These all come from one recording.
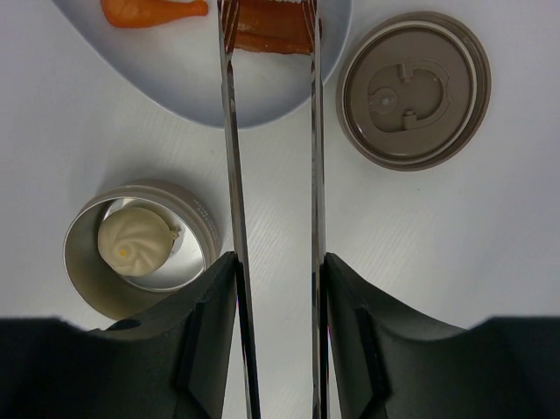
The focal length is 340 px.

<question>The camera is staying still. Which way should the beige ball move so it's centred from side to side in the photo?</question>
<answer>right</answer>
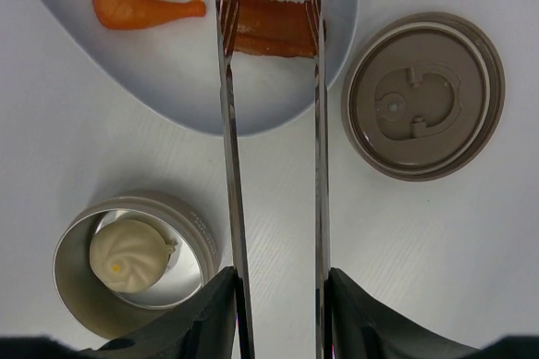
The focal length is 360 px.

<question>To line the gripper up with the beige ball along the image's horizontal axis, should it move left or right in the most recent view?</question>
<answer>left</answer>
